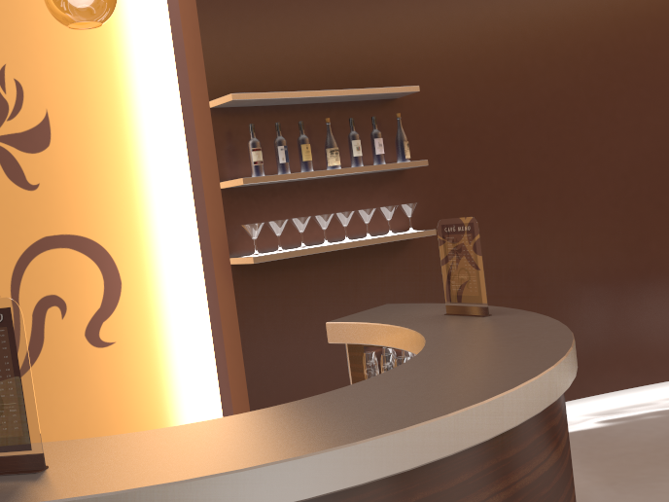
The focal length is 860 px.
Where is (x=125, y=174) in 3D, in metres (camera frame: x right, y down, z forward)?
(-1.26, -0.46, 5.21)

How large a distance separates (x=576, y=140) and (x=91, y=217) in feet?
10.6

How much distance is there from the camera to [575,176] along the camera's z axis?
19.3 feet

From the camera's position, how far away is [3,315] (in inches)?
79.3

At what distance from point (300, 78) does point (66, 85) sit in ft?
4.43

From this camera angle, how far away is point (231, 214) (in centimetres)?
480

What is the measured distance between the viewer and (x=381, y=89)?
16.6ft

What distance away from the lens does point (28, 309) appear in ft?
15.6

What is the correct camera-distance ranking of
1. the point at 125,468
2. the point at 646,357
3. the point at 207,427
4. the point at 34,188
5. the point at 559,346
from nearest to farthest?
the point at 125,468, the point at 207,427, the point at 559,346, the point at 34,188, the point at 646,357

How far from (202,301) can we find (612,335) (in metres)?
2.82

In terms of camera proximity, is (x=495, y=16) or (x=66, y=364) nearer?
(x=66, y=364)

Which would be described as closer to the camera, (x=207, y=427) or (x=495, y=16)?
(x=207, y=427)

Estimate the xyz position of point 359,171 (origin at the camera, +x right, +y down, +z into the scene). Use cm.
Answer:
(14, -46, 498)

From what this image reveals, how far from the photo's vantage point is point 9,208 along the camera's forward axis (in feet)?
15.4

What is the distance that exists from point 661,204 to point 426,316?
3.04 meters

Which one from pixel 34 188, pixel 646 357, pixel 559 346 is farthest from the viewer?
pixel 646 357

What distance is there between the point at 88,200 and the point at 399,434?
3.51 meters

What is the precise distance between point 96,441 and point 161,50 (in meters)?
3.68

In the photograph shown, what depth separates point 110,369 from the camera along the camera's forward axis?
16.7 ft

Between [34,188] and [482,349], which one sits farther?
[34,188]

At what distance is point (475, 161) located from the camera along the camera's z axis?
564 cm

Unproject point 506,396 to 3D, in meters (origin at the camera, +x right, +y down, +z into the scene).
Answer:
(0.44, 0.38, 2.22)

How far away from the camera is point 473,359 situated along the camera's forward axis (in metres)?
2.70
